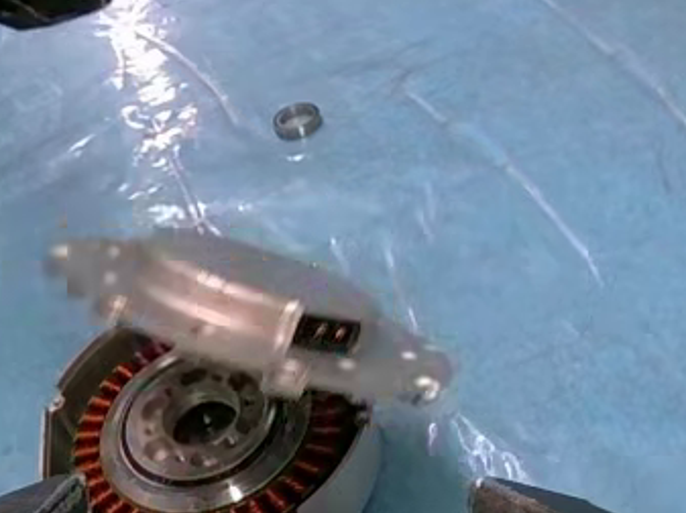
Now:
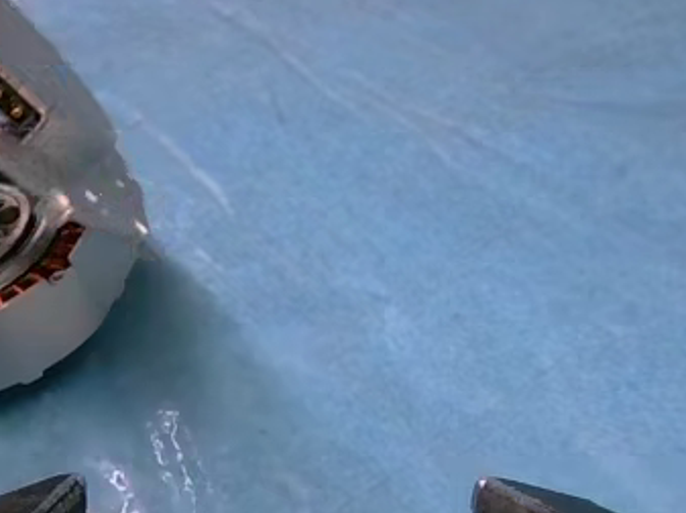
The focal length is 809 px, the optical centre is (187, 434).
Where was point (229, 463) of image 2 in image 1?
out of view
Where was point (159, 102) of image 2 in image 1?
[527, 147]
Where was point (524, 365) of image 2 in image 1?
out of view
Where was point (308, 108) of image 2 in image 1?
out of view
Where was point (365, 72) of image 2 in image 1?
out of view
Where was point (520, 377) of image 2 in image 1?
out of view
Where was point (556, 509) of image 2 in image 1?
on the gripper
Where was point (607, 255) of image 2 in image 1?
out of view
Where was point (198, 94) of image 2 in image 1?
[572, 144]
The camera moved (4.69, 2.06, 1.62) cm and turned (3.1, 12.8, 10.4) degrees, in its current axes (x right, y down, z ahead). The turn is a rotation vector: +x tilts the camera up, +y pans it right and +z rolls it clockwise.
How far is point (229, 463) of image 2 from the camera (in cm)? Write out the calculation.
Same point in image 1: out of view, so can't triangulate
Depth by eye ≈ 19.6 cm
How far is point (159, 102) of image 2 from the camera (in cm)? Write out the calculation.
Same point in image 1: (527, 147)
Lens distortion: small
With the camera's turn undone = (527, 147) rotated by (-3.1, -12.8, -10.4) degrees = (278, 174)
Parallax in x = 278 - 159 = 119 px
Pixels from centre = 278 - 187 = 91 px
Depth = (focal length * move right - pixels from centre * move ahead) / parallax = (809 * 4.69 - 91 * 1.62) / 119 = (3794.21 - 147.42) / 119 = 3646.79 / 119 = 30.6 cm
